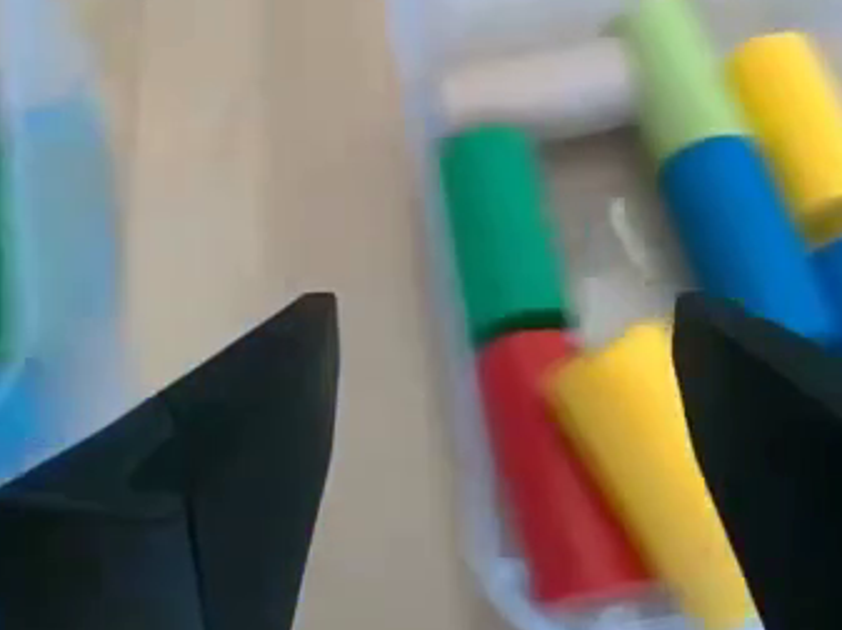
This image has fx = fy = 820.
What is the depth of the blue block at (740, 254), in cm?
21.4
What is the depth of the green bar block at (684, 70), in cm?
24.7
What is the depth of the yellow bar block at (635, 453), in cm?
17.5
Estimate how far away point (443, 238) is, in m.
0.24
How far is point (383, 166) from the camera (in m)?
0.28
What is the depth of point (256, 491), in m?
0.07
